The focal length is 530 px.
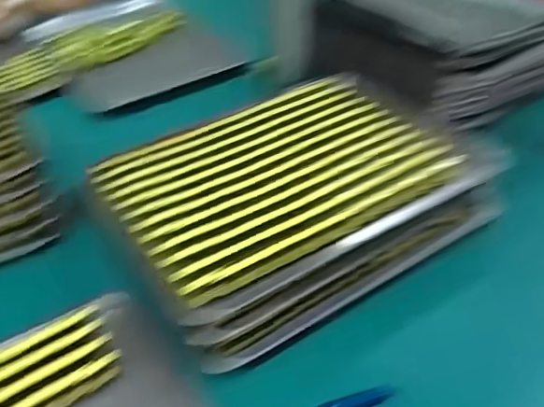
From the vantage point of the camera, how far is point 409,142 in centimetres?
61.3

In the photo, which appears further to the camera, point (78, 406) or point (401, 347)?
point (401, 347)

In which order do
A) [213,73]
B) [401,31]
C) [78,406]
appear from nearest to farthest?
1. [78,406]
2. [401,31]
3. [213,73]

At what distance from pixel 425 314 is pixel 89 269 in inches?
15.84

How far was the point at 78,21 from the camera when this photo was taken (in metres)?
1.016

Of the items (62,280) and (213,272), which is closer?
(213,272)

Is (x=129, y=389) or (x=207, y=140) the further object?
(x=207, y=140)

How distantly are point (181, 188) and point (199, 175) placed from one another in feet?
0.098

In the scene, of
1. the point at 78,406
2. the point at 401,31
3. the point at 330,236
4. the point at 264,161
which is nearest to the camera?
the point at 78,406

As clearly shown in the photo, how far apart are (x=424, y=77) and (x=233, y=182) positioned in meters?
0.288

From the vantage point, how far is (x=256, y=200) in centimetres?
53.3

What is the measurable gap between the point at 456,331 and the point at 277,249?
0.909ft

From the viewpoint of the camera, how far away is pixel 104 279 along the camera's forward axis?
61.6cm

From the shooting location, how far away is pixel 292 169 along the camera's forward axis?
57.4 cm

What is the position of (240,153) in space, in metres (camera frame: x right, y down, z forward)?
(-0.035, -0.056, 0.601)

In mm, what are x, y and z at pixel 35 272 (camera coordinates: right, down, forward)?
(-266, 77, 601)

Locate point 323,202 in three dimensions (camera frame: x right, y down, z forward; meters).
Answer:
(0.051, -0.001, 0.530)

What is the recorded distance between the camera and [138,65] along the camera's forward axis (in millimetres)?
897

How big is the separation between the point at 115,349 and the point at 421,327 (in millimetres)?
371

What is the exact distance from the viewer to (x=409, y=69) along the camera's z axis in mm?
677

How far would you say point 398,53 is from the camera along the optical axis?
26.74 inches

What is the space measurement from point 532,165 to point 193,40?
0.569 meters

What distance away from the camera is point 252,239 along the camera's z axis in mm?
486
